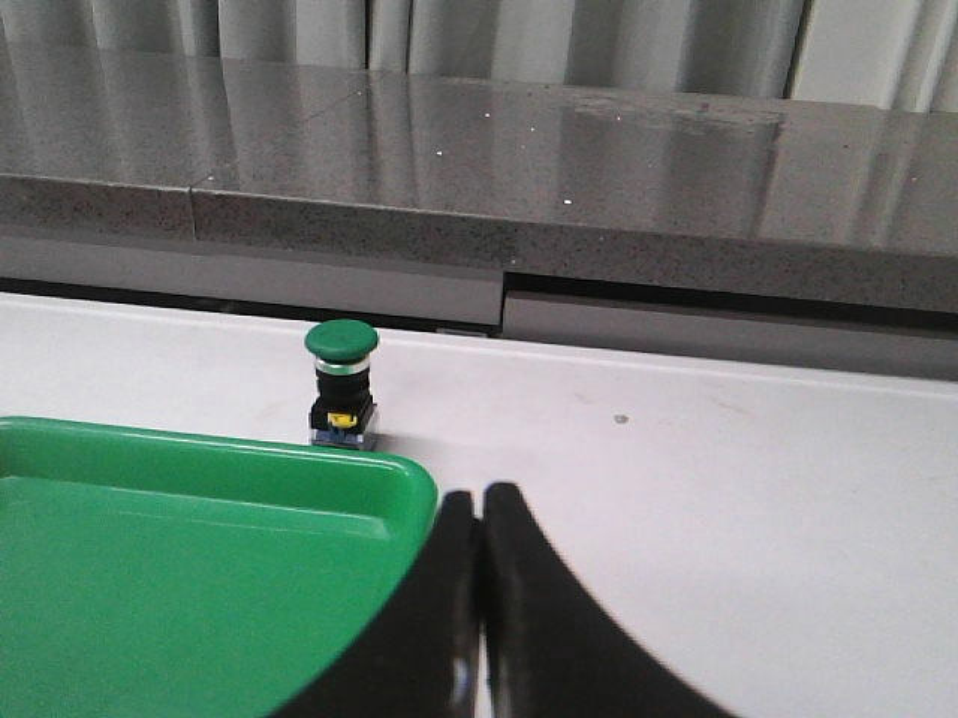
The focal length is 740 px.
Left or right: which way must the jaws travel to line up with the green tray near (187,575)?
left
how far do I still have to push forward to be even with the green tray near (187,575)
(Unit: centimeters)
17.7 centimeters
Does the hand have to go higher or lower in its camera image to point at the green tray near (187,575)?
down
